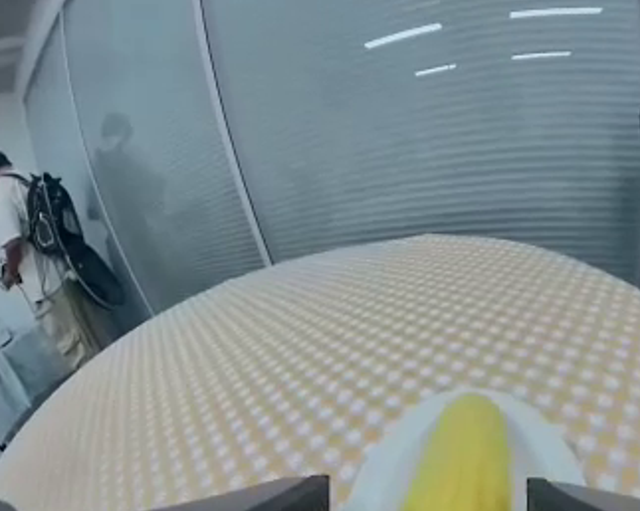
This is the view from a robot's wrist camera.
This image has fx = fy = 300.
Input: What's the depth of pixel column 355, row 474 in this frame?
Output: 152 millimeters
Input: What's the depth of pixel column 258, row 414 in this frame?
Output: 246 millimeters
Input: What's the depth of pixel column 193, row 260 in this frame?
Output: 1325 millimeters
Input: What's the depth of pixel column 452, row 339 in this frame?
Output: 253 millimeters
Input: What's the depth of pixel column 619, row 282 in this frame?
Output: 244 millimeters
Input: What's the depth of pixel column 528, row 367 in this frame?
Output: 182 millimeters
